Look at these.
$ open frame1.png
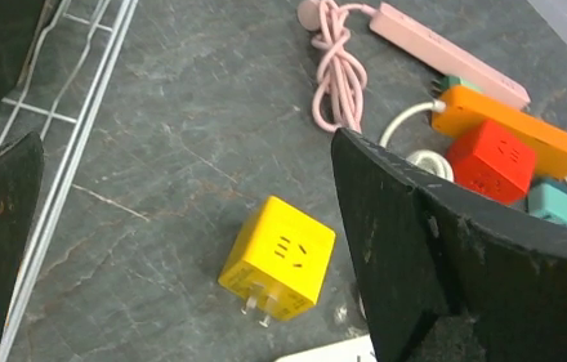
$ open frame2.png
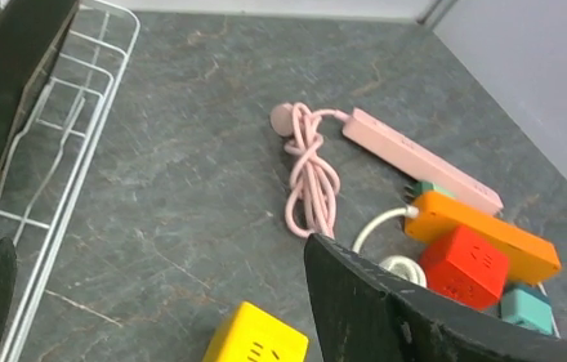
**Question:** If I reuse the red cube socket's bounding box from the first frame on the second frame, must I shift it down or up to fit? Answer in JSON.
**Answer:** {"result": "down"}

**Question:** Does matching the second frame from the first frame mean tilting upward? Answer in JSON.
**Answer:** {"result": "yes"}

